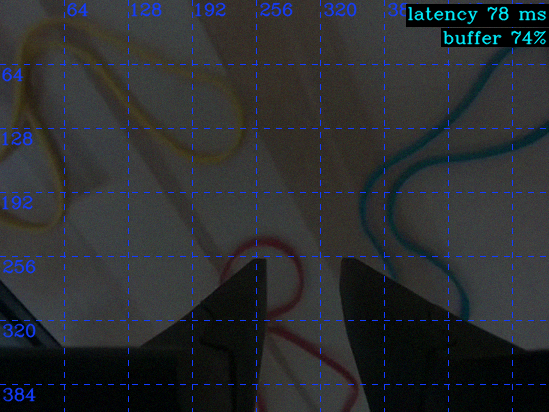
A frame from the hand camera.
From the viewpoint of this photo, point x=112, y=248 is 15.9 centimeters away.
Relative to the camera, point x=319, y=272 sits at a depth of 15.5 centimeters.
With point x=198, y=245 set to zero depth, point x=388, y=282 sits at -6.7 centimeters.
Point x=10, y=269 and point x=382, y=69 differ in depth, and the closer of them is point x=382, y=69.
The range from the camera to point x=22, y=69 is 12.9 centimeters.
